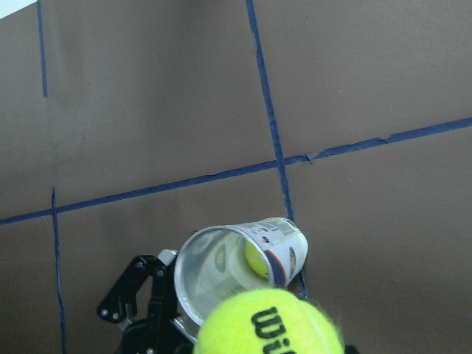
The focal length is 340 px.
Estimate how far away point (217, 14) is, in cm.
51.1
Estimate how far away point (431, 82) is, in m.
0.404
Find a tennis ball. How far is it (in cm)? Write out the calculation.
Pixel: (261, 321)
Opposite edges: (206, 321), (330, 321)
Apparent span = 330 - 206 = 124 px
Real span ≈ 5.3 cm
Distance from the camera = focal length × real span / apparent span = 340 × 5.3 / 124 = 14.5 cm
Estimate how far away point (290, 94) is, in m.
0.462
